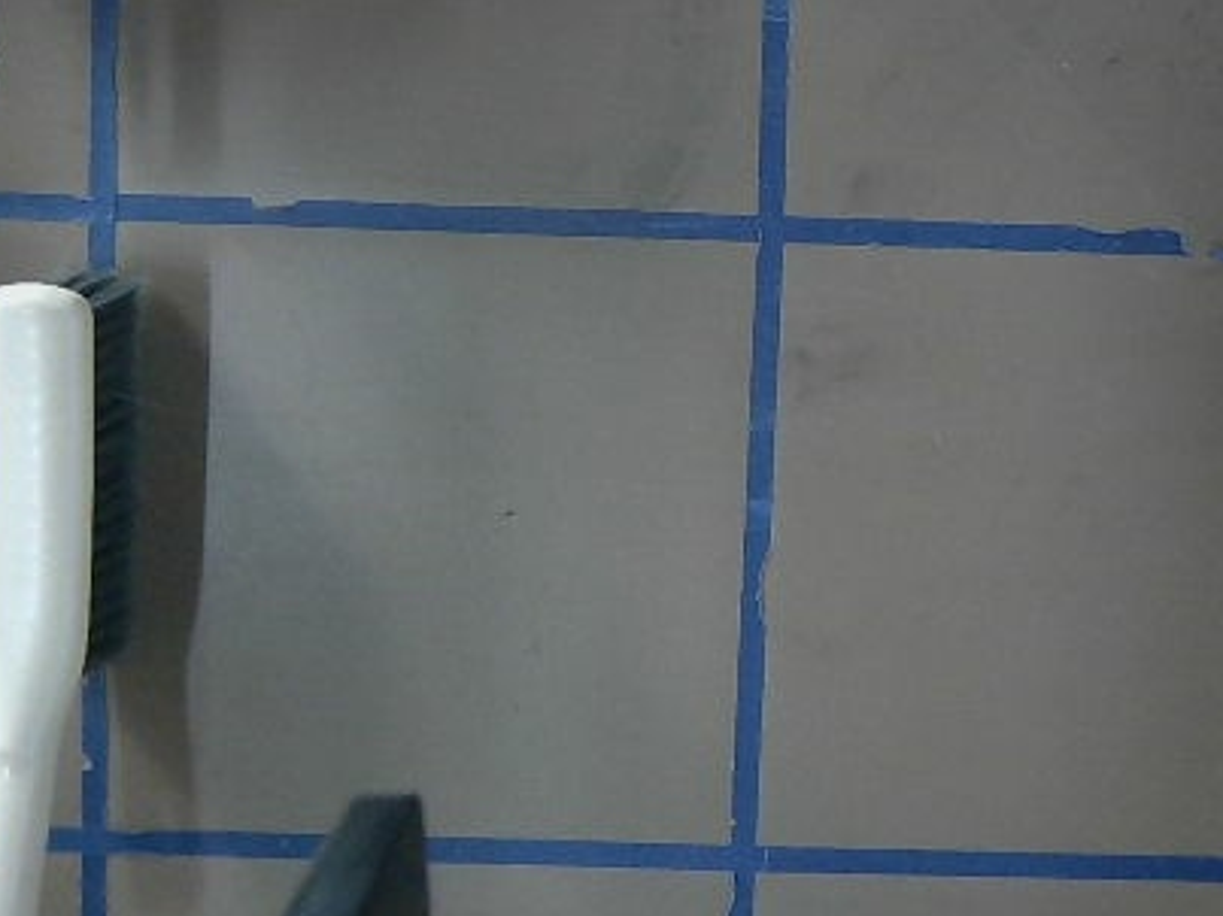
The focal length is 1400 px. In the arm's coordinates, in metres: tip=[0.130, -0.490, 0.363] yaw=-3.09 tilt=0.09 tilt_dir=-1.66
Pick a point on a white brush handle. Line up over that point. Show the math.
White brush handle: at (31, 326)
Where the gripper would land: (769, 464)
Error right in the picture ≈ -0.242 m
Error up in the picture ≈ 0.057 m
Picture right, in the arm's axes = (cos(yaw), sin(yaw)) = (cos(-3.09), sin(-3.09)) = (-0.999, -0.052)
Picture up, in the arm's axes = (-sin(yaw), cos(yaw)) = (0.052, -0.999)
Move = error right × picture right + error up × picture up = -0.242 × (-0.999, -0.052) + 0.057 × (0.052, -0.999) = (0.245, -0.044) m
New position = tip + move = (0.130, -0.490) + (0.245, -0.044) = (0.375, -0.534) m
Distance to move = √(0.245² + (-0.044)²) = 0.249 m
Lined up before moving (within 0.02 m)? 0.249 ≥ 0.02, so no
